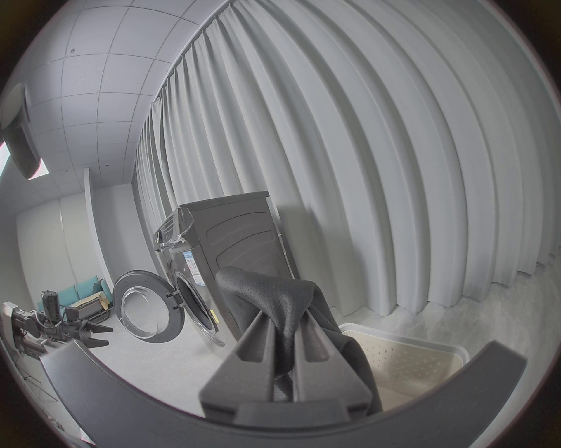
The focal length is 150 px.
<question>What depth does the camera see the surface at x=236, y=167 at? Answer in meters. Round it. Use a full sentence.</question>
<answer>The camera is separated from the surface at x=236, y=167 by 0.98 metres.</answer>
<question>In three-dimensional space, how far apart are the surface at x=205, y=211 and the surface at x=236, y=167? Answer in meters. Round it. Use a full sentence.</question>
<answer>The vector from the surface at x=205, y=211 to the surface at x=236, y=167 has a length of 0.65 metres.</answer>
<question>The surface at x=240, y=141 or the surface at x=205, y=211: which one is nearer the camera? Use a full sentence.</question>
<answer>Between the surface at x=240, y=141 and the surface at x=205, y=211, the one more in the foreground is the surface at x=205, y=211.</answer>
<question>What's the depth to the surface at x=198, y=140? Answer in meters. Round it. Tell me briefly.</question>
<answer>The surface at x=198, y=140 sits 1.10 metres from the camera.</answer>
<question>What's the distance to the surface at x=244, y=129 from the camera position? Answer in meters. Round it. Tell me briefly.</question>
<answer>The depth at the surface at x=244, y=129 is 0.90 metres.</answer>
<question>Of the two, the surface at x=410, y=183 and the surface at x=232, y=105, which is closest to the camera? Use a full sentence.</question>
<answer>Of the surface at x=410, y=183 and the surface at x=232, y=105, nearest the camera position is the surface at x=410, y=183.</answer>
